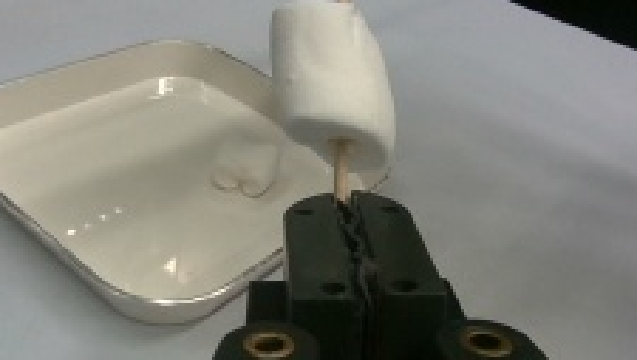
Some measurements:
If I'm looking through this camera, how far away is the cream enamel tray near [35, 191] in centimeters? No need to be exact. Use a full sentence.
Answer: From the look of it, the cream enamel tray near [35, 191] is 24cm from the camera.
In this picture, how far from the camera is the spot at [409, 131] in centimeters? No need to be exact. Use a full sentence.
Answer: The depth at the spot at [409, 131] is 34cm.
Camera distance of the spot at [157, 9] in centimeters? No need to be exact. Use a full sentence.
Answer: The range from the camera to the spot at [157, 9] is 40cm.
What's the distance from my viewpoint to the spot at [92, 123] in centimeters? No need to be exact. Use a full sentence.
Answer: Looking through the camera, the spot at [92, 123] is about 28cm away.
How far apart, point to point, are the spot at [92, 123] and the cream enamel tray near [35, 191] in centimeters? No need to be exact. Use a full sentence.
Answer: Measured point to point, the spot at [92, 123] and the cream enamel tray near [35, 191] are 5cm apart.
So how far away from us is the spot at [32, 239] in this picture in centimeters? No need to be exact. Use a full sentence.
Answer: Along the camera's viewing axis, the spot at [32, 239] is 22cm out.
